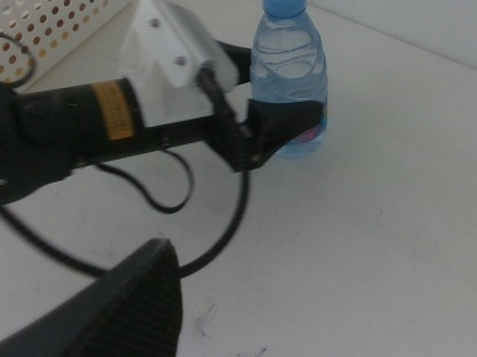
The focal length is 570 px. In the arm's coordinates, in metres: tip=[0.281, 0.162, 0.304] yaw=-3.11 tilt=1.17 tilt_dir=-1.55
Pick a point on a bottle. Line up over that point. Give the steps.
Bottle: at (287, 63)
Where the gripper would land: below the picture
Offset right in the picture ≈ -0.031 m
Offset up in the picture ≈ 0.287 m
Picture right, in the arm's axes = (cos(yaw), sin(yaw)) = (cos(-3.11), sin(-3.11)) = (-1.000, -0.032)
Picture up, in the arm's axes = (-sin(yaw), cos(yaw)) = (0.032, -1.000)
Move = offset right * picture right + offset up * picture up = -0.031 * (-1.000, -0.032) + 0.287 * (0.032, -1.000) = (0.040, -0.286) m
Goal = tip + move = (0.281, 0.162) + (0.040, -0.286) = (0.321, -0.124) m
Length of the move = sqrt(0.040^2 + (-0.286)^2) = 0.289 m
Lined up to begin with (within 0.02 m)? 0.289 >= 0.02, so no
